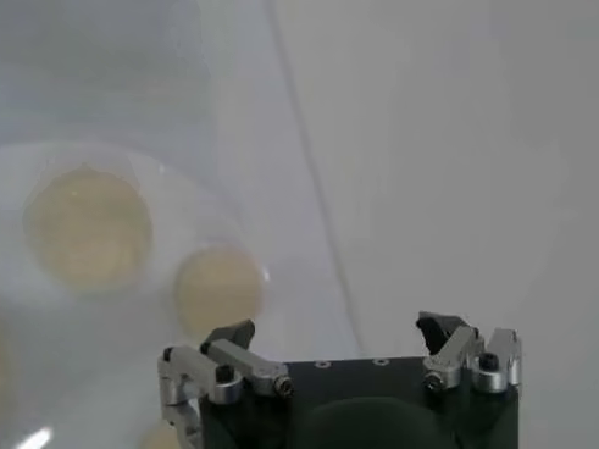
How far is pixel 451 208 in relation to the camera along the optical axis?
18.34 inches

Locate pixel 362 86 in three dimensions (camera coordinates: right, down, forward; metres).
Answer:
(0.083, -0.180, 0.524)

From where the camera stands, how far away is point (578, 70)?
377 mm

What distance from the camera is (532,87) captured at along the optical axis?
1.324 feet

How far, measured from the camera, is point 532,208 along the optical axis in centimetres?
41.2

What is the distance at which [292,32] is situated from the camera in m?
0.586

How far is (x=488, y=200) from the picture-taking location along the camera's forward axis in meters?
0.440

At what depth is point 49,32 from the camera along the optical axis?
336 mm

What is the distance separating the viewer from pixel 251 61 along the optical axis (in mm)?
555

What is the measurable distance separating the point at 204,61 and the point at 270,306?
296 mm

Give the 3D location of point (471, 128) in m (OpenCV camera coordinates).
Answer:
(0.194, -0.108, 0.445)

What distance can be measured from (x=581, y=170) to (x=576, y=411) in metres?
0.250

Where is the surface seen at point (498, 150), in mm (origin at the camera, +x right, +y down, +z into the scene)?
(217, -80, 429)

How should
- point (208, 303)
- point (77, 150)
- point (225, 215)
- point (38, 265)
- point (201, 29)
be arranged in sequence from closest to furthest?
1. point (38, 265)
2. point (77, 150)
3. point (208, 303)
4. point (225, 215)
5. point (201, 29)

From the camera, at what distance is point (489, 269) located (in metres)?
0.444

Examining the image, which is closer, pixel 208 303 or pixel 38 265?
pixel 38 265

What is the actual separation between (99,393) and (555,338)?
428 mm

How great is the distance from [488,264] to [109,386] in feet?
1.278

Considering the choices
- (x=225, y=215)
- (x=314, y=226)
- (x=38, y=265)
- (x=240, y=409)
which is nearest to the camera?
(x=240, y=409)

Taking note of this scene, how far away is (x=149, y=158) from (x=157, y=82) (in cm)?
9.2

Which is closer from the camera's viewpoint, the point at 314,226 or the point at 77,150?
the point at 77,150

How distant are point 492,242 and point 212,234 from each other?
11.97 inches

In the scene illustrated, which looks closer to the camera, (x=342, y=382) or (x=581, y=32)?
(x=342, y=382)
